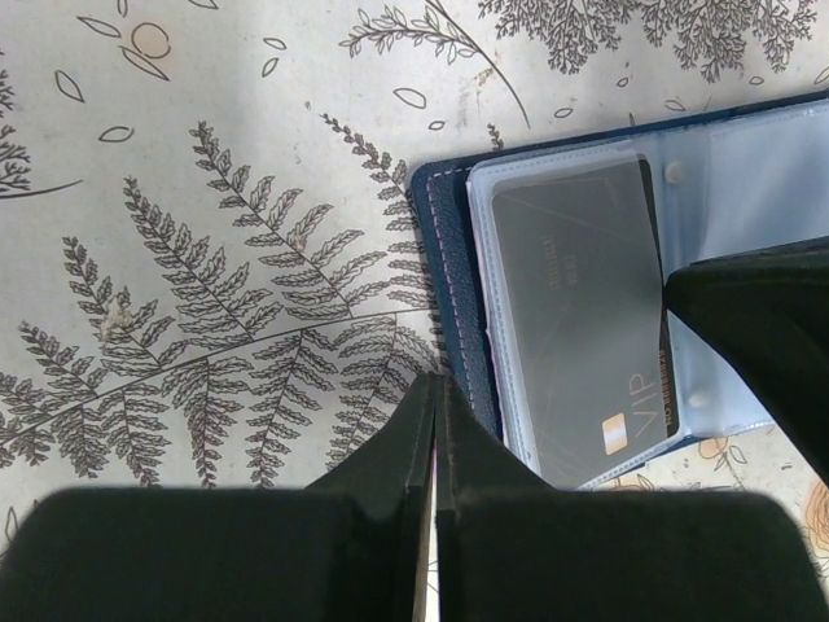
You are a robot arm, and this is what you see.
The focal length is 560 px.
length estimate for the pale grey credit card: 8.8 cm
